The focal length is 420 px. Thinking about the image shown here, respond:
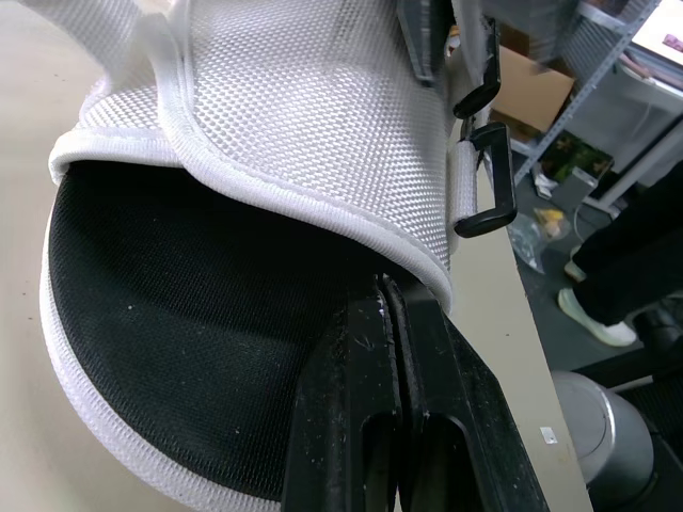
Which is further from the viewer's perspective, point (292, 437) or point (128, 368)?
point (128, 368)

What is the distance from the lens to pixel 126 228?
105 mm

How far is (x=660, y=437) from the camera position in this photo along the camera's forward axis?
282 millimetres

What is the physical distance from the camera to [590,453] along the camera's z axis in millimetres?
263

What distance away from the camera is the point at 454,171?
121 millimetres

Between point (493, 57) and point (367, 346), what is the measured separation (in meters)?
0.095

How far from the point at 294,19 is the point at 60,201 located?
0.242 ft

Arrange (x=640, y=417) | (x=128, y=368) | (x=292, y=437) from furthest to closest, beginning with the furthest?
(x=640, y=417) → (x=128, y=368) → (x=292, y=437)

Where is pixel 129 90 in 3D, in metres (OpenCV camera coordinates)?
(-0.050, -0.039, 0.096)

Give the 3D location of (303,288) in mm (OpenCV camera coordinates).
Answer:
(-10, 8, 108)

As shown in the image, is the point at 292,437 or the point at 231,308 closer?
the point at 292,437

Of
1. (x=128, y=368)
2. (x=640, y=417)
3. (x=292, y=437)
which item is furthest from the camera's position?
(x=640, y=417)

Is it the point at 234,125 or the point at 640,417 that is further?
the point at 640,417

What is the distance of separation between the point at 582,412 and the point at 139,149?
1.006 feet

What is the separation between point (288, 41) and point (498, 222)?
7.2 cm

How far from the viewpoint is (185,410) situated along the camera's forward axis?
85mm

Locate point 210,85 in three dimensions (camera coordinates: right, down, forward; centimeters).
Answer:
(-3.0, -3.9, 9.4)

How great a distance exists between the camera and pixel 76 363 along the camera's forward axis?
0.085 metres

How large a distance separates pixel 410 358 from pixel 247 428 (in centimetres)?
4.5

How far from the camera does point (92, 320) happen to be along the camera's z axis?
3.55 inches

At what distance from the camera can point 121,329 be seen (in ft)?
0.300

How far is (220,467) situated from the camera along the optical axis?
0.081 metres
